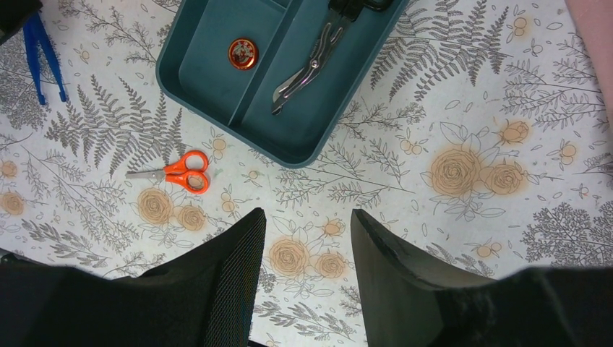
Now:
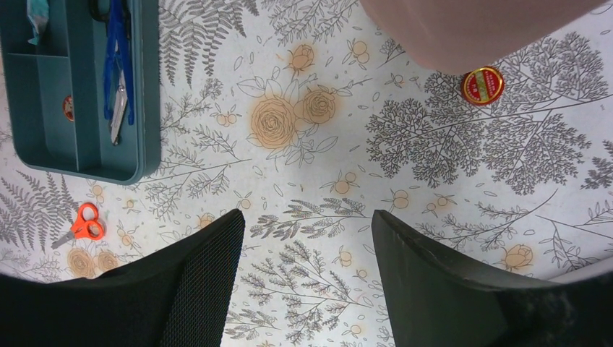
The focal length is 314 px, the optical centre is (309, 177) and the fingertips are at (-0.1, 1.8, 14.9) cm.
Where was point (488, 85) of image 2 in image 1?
out of view
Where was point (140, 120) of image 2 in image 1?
[328, 106]
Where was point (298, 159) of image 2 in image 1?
[459, 213]
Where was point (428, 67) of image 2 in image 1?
out of view
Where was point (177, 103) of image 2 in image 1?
[367, 107]
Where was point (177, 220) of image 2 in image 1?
[301, 212]
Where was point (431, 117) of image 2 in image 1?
[591, 232]
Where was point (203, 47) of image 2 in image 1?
[426, 71]
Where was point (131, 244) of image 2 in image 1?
[231, 212]
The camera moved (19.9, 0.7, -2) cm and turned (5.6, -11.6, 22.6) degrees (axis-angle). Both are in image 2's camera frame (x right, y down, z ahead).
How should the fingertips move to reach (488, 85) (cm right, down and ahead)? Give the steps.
In image 1: out of view, so can't triangulate
Depth by eye ≈ 20.6 cm
Right of the camera ≈ 11.9 cm
Down from the camera ≈ -6.1 cm
From the fingertips = (right, down, depth) - fingertips = (11.9, -6.1, 20.6) - (-0.1, 1.8, 14.9) = (12.0, -7.9, 5.7) cm
If I closed now, would that point be between the fingertips? no
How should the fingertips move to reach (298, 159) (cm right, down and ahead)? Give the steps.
In image 1: (459, 213)
Lens distortion: small
With the camera's turn undone = (459, 213) rotated by (-5.6, 11.6, -22.6) degrees = (556, 168)
Parallax in x = 556 - 298 = 258 px
Pixels from centre = 556 - 309 = 247 px
Depth = (focal length * move right - pixels from centre * move ahead) / parallax = (314 * 19.9 - 247 * (-2)) / 258 = (6248.6 - (-494)) / 258 = 6742.6 / 258 = 26.1 cm
Right of the camera = (x - centre x) * depth / focal length = (298 - 309) * 26.1 / 314 = -0.9 cm
Down from the camera = (y - centre y) * depth / focal length = (159 - 177) * 26.1 / 314 = -1.5 cm
From the fingertips = (right, down, depth) - fingertips = (-0.9, -1.5, 26.1) - (-0.1, 1.8, 14.9) = (-0.8, -3.3, 11.2) cm
If I closed now, would that point be between the fingertips? no
